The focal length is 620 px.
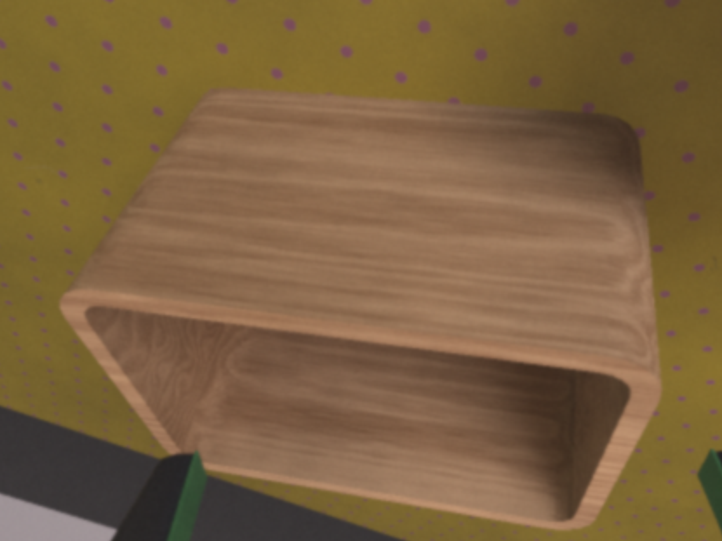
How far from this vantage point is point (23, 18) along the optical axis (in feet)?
0.52

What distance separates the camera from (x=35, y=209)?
0.704 feet

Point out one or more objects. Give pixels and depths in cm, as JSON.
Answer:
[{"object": "bin", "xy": [387, 267], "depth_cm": 11.2}]

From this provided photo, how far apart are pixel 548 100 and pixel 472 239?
1.79 inches

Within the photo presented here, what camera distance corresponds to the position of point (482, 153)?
13.2cm

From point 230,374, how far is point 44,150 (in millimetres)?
87

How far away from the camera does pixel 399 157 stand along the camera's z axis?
13.3cm

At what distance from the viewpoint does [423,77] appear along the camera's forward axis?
142 millimetres

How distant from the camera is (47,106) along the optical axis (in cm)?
17.8

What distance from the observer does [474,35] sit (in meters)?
0.13

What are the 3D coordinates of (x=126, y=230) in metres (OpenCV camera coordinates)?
(-0.046, -0.008, 0.126)

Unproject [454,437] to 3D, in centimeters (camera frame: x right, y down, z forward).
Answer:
(2.6, 4.6, 16.7)

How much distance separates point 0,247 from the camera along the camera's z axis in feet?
0.78

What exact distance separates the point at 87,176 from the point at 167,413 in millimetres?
82
